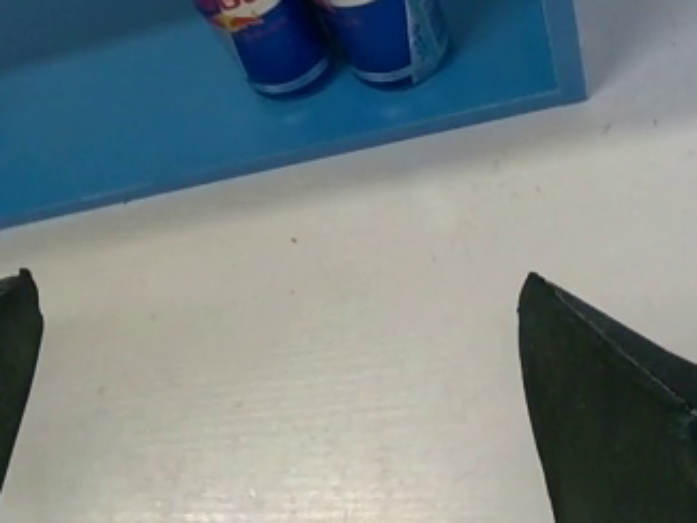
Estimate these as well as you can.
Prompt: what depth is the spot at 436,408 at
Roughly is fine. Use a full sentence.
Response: From the lens, the spot at 436,408 is about 14 inches away.

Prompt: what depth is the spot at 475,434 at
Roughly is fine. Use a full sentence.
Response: From the lens, the spot at 475,434 is about 13 inches away.

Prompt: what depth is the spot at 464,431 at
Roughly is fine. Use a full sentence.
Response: From the lens, the spot at 464,431 is about 13 inches away.

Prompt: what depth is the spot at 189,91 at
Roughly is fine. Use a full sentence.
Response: From the lens, the spot at 189,91 is about 18 inches away.

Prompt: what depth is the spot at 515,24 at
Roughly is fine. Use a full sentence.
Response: From the lens, the spot at 515,24 is about 16 inches away.

